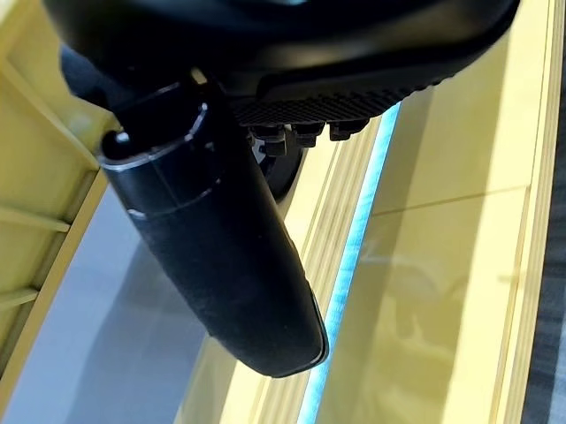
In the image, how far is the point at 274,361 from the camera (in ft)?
0.26

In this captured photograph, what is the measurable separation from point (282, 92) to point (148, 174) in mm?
32

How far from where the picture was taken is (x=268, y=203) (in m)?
0.06

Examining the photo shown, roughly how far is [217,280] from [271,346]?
29mm

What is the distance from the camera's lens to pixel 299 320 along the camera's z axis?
0.247 ft

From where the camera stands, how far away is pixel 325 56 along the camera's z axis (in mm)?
47

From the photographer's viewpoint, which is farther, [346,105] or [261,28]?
[346,105]

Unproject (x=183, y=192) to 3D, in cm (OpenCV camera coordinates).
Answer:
(-1.9, -0.5, 5.1)

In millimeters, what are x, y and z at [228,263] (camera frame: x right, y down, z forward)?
(-12, 10, 60)

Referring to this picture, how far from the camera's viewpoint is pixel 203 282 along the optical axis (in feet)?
0.20

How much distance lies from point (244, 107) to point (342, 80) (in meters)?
0.02

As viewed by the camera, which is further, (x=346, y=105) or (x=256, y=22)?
(x=346, y=105)

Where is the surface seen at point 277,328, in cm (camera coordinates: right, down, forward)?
(-0.1, 3.0, 7.3)

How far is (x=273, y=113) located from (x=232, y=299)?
48 millimetres

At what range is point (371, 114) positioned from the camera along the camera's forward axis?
0.07 metres

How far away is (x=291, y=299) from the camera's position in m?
0.07

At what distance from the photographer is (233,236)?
58 millimetres

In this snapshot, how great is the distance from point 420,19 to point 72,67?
0.193ft

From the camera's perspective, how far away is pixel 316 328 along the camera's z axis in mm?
83
